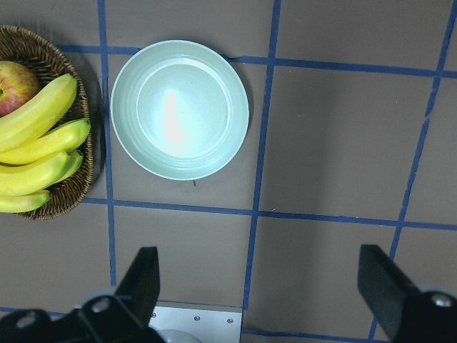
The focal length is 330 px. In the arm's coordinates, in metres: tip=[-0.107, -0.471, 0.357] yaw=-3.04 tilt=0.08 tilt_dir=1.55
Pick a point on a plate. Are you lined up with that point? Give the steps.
Plate: pixel (180, 107)
Going straight down, the gripper lands at: (249, 128)
Offset right in the image ≈ -0.101 m
Offset up in the image ≈ 0.033 m
Image right, in the arm's axes = (cos(yaw), sin(yaw)) = (cos(-3.04), sin(-3.04)) = (-0.995, -0.101)
Image up, in the arm's axes = (-sin(yaw), cos(yaw)) = (0.101, -0.995)
Move = offset right × image right + offset up × image up = -0.101 × (-0.995, -0.101) + 0.033 × (0.101, -0.995) = (0.104, -0.023) m
New position = tip + move = (-0.107, -0.471) + (0.104, -0.023) = (-0.003, -0.494) m
Length of the move = √(0.104² + (-0.023)²) = 0.107 m
Lined up (within 0.02 m)? 0.107 ≥ 0.02, so no
